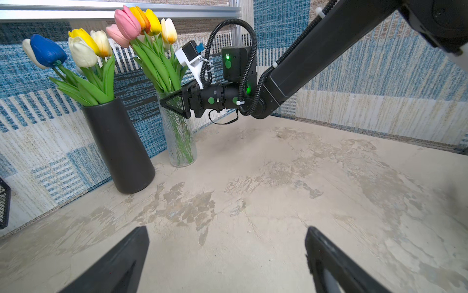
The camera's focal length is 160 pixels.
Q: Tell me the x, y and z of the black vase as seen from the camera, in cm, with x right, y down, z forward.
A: (-23.4, -0.9, 35.4)
